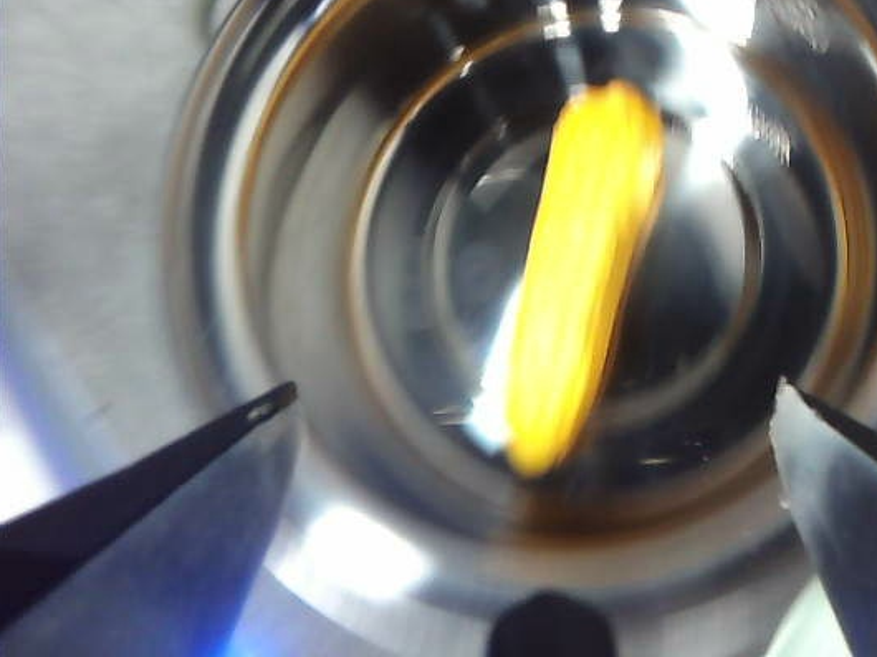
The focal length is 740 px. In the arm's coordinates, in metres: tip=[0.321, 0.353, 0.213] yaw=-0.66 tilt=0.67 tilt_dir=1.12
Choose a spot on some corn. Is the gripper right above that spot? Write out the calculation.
Corn: pixel (584, 267)
Where the gripper would land: (605, 442)
Offset right in the picture: about -0.001 m
Offset up in the picture: about 0.054 m
Picture right, in the arm's axes = (cos(yaw), sin(yaw)) = (cos(-0.66), sin(-0.66)) = (0.790, -0.613)
Picture up, in the arm's axes = (-sin(yaw), cos(yaw)) = (0.613, 0.790)
Move = offset right * picture right + offset up * picture up = -0.001 * (0.790, -0.613) + 0.054 * (0.613, 0.790) = (0.032, 0.043) m
New position = tip + move = (0.321, 0.353) + (0.032, 0.043) = (0.353, 0.396) m
Distance to move = sqrt(0.032^2 + 0.043^2) = 0.054 m
Lined up (within 0.02 m)? 0.054 >= 0.02, so no
